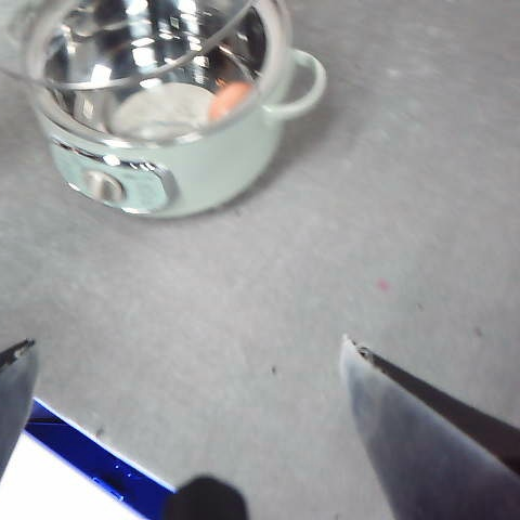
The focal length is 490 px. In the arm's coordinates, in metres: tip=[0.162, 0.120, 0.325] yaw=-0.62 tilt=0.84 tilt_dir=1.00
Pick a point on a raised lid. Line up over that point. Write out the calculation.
Raised lid: pixel (105, 44)
Where the gripper would land: (215, 456)
Gap right in the image ≈ -0.107 m
Gap up in the image ≈ 0.378 m
Image right, in the arm's axes = (cos(yaw), sin(yaw)) = (cos(-0.62), sin(-0.62)) = (0.814, -0.581)
Image up, in the arm's axes = (-sin(yaw), cos(yaw)) = (0.581, 0.814)
Move = gap right × image right + gap up × image up = -0.107 × (0.814, -0.581) + 0.378 × (0.581, 0.814) = (0.133, 0.370) m
Target = tip + move = (0.162, 0.120) + (0.133, 0.370) = (0.295, 0.490) m
Length of the move = √(0.133² + 0.370²) = 0.393 m
Lined up already (within 0.02 m)? 0.393 ≥ 0.02, so no
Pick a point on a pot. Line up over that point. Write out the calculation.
Pot: pixel (202, 163)
Where the gripper would land: (215, 456)
Gap right in the image ≈ -0.009 m
Gap up in the image ≈ 0.219 m
Image right, in the arm's axes = (cos(yaw), sin(yaw)) = (cos(-0.62), sin(-0.62)) = (0.814, -0.581)
Image up, in the arm's axes = (-sin(yaw), cos(yaw)) = (0.581, 0.814)
Move = gap right × image right + gap up × image up = -0.009 × (0.814, -0.581) + 0.219 × (0.581, 0.814) = (0.120, 0.183) m
Target = tip + move = (0.162, 0.120) + (0.120, 0.183) = (0.282, 0.303) m
Length of the move = √(0.120² + 0.183²) = 0.219 m
Lined up already (within 0.02 m)? 0.219 ≥ 0.02, so no
